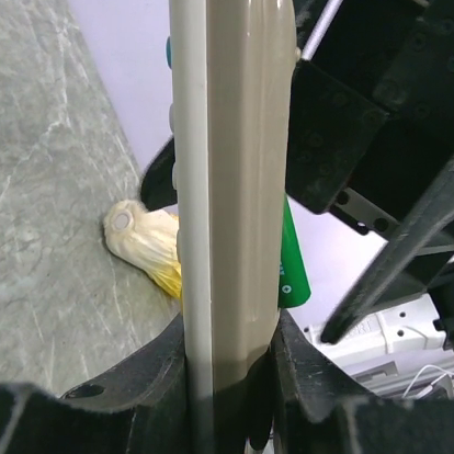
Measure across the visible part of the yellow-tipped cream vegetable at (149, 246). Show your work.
True size ≈ 8.0 cm
Opposite edges: (136, 266), (172, 215)
Apparent size = √((172 − 136)² + (266 − 215)²) = 62 px
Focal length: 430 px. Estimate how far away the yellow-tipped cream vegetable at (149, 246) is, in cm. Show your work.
Depth = focal length × true size ÷ apparent size = 430 × 8.0 ÷ 62 = 55.5 cm
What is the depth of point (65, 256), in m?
0.438
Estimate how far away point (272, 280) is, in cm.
9.6
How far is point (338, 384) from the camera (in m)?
0.082
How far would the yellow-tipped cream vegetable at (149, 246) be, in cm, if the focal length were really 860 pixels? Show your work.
Depth = focal length × true size ÷ apparent size = 860 × 8.0 ÷ 62 = 111.0 cm
